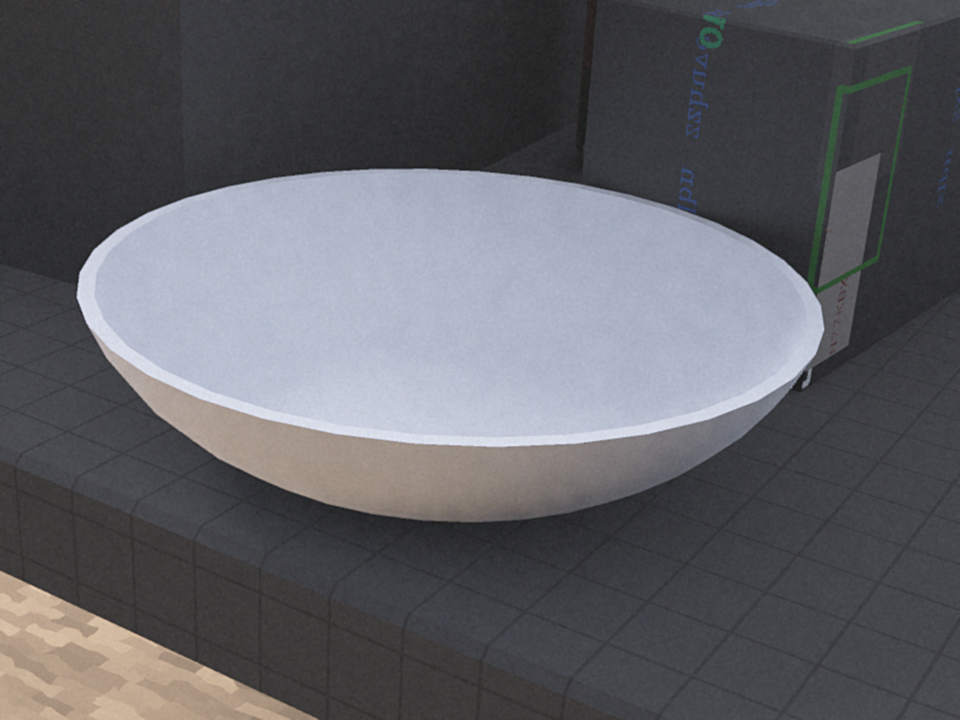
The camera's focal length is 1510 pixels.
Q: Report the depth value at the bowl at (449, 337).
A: approximately 34.1 cm
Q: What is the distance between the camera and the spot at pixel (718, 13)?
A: approximately 32.6 cm
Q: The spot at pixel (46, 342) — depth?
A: approximately 33.8 cm
